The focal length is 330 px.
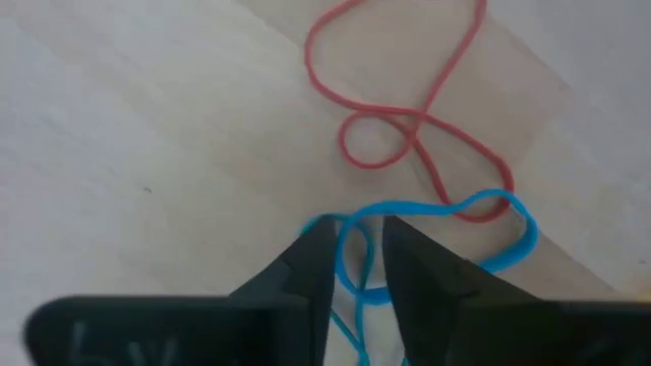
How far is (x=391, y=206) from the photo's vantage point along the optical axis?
114 millimetres

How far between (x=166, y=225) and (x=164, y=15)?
6.7cm

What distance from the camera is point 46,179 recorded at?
0.106m

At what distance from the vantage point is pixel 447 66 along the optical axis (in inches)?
4.32

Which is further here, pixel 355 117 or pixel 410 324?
pixel 355 117

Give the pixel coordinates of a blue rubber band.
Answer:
[516,250]

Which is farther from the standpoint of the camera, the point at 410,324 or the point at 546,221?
the point at 546,221

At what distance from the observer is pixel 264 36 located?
0.105 m

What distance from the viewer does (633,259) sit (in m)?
0.124

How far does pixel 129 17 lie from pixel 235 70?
0.036 metres

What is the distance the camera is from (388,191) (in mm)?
114

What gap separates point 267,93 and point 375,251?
6.6cm

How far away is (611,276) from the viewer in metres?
0.124

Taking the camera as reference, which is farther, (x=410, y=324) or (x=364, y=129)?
(x=364, y=129)

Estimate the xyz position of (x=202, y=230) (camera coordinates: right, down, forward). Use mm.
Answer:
(-41, 16, 112)

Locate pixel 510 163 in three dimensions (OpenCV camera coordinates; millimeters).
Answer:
(66, -7, 116)

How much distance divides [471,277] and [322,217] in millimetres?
50

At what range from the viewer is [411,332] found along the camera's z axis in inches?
3.20
